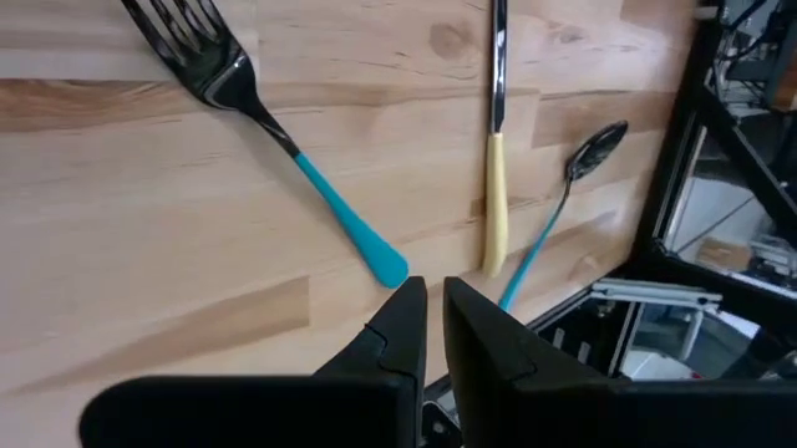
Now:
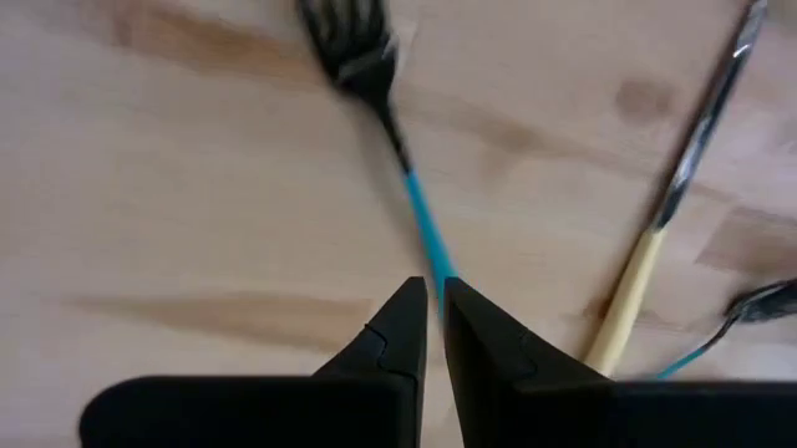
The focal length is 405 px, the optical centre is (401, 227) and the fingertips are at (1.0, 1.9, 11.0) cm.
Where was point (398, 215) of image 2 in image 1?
[302, 194]
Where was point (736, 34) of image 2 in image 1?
out of view
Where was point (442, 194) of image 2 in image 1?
[330, 164]
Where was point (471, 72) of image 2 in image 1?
[315, 57]
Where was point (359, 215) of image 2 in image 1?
[270, 207]
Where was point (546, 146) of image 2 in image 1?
[393, 97]
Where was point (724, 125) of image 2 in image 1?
[511, 37]
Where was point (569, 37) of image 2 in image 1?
[379, 6]
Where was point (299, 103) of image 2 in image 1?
[183, 131]
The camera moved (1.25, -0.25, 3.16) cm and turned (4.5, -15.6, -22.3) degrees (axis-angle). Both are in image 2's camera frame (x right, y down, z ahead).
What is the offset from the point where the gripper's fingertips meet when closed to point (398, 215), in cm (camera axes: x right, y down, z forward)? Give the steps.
Same point in image 1: (302, 194)
Lens distortion: small
With the camera's turn undone = (302, 194) rotated by (-4.5, 15.6, 22.3) degrees = (425, 213)
Shift in x = 425 − 398 = 27 px
Pixels from centre = 425 − 401 = 24 px
Depth = (focal length × move right − pixels from centre × move ahead) ÷ shift = (405 × 1.25 − 24 × 3.16) ÷ 27 = (506.25 − 75.84) ÷ 27 = 430.41 ÷ 27 = 15.9 cm
Right of the camera = (x − centre x) × depth ÷ focal length = (398 − 401) × 15.9 ÷ 405 = -0.1 cm
Down from the camera = (y − centre y) × depth ÷ focal length = (215 − 227) × 15.9 ÷ 405 = -0.5 cm
From the fingertips = (right, down, depth) − fingertips = (-0.1, -0.5, 15.9) − (1.0, 1.9, 11.0) = (-1.1, -2.4, 4.9) cm
If I closed now, would that point be between the fingertips? no
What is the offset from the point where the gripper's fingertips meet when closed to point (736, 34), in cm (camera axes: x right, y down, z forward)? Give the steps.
Same point in image 1: out of view, so can't triangulate
Depth by eye ≈ 17.2 cm
Right of the camera ≈ 14.4 cm
Down from the camera ≈ -8.3 cm
From the fingertips = (right, down, depth) − fingertips = (14.4, -8.3, 17.2) − (1.0, 1.9, 11.0) = (13.4, -10.2, 6.2) cm
If I closed now, would that point be between the fingertips? no
